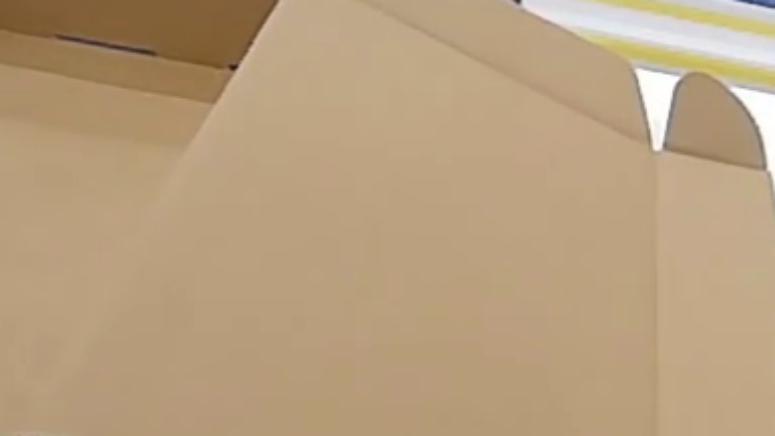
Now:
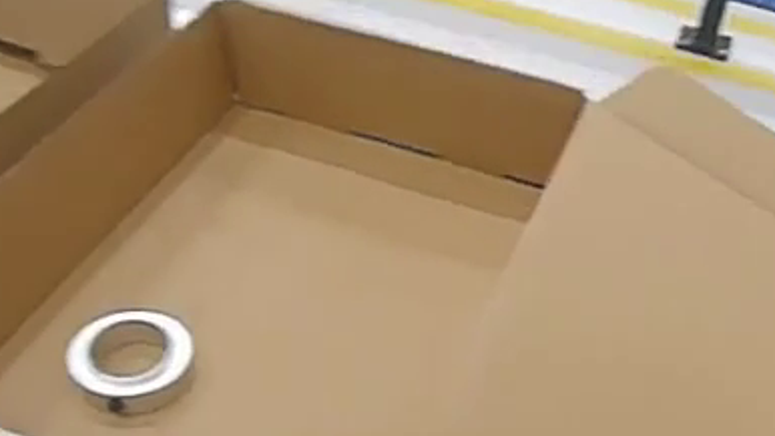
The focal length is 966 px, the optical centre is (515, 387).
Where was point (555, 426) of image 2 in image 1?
[256, 268]
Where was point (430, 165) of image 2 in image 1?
[144, 62]
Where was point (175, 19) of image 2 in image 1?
out of view
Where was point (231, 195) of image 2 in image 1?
out of view
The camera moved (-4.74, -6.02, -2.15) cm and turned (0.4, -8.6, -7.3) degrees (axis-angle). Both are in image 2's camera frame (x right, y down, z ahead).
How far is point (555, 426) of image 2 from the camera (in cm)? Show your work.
In image 1: (256, 268)
Lens distortion: small
Corrected for the turn = (256, 268) rotated by (-0.4, 8.6, 7.3) degrees = (422, 256)
Shift in y = 256 - 426 = -170 px
Pixels from centre = 256 - 387 = -131 px
Depth = (focal length * move down - pixels from centre * move ahead) / shift = (966 * (-6.02) - (-131) * (-2.15)) / (-170) = (-5815.32 - 281.65) / (-170) = -6096.97 / (-170) = 35.9 cm
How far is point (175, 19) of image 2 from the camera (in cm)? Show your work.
In image 1: out of view, so can't triangulate
Estimated depth ≈ 53.7 cm
